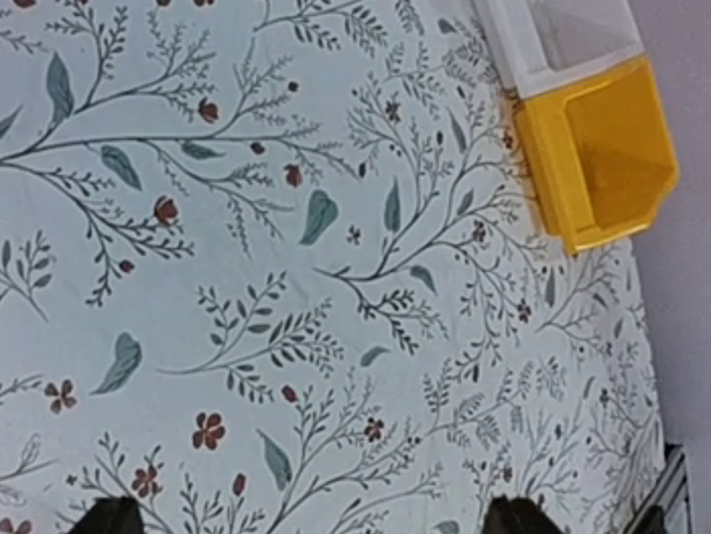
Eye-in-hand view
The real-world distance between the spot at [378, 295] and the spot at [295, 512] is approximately 0.124 m.
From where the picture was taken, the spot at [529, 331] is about 0.493 m away.
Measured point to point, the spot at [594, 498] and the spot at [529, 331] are 0.183 m apart.
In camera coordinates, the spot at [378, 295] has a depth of 0.371 m.
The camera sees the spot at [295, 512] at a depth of 0.311 m.
